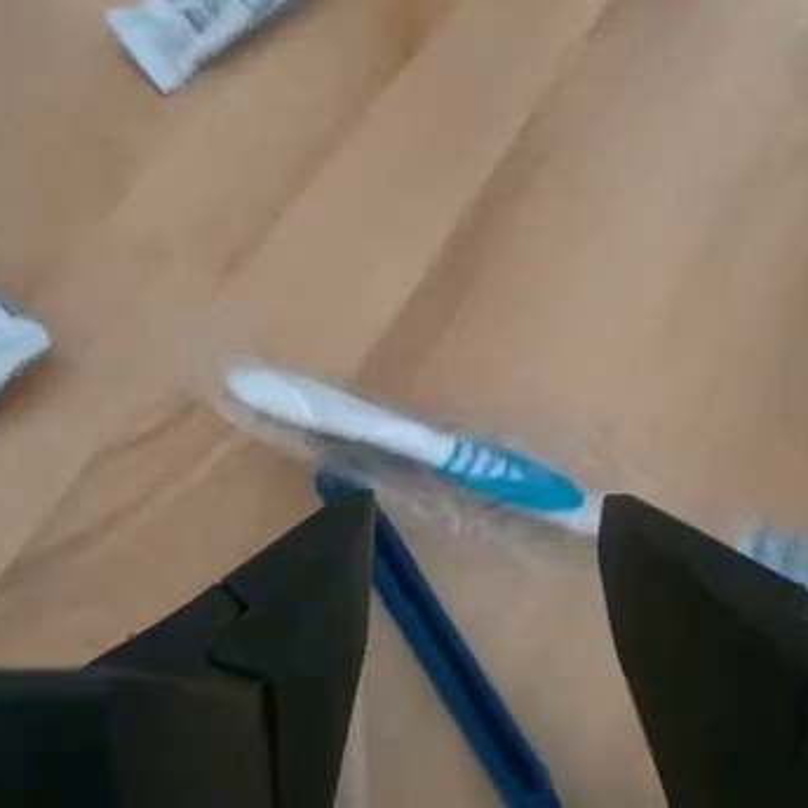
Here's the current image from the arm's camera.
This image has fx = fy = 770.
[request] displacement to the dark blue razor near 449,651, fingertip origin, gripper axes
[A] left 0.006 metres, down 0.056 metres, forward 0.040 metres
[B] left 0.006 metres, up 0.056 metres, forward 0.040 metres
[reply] A
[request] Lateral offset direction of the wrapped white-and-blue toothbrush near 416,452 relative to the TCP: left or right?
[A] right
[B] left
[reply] B
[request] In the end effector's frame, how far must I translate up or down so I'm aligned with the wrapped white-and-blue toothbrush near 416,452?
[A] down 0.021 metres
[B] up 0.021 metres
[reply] A
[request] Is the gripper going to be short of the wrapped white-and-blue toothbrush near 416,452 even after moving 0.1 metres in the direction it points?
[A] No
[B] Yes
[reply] A
